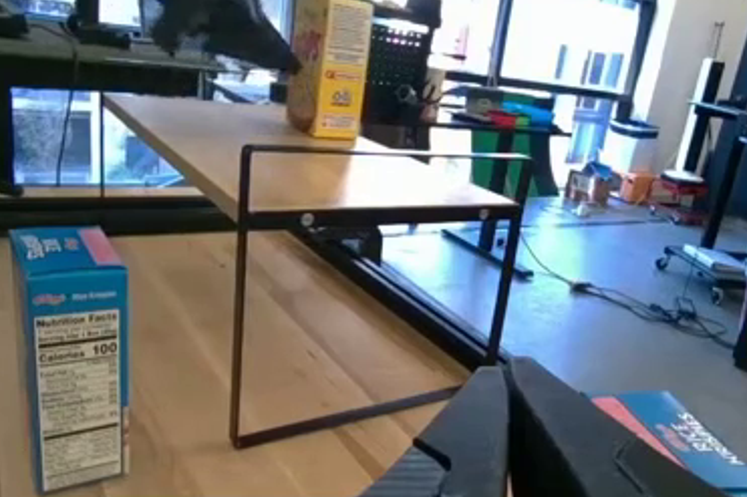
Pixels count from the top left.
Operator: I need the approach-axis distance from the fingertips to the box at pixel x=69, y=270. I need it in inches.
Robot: About 7.3 inches
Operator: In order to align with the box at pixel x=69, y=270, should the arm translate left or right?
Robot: Left
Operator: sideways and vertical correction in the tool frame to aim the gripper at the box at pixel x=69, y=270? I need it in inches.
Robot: Left 7.4 inches, then down 2.0 inches
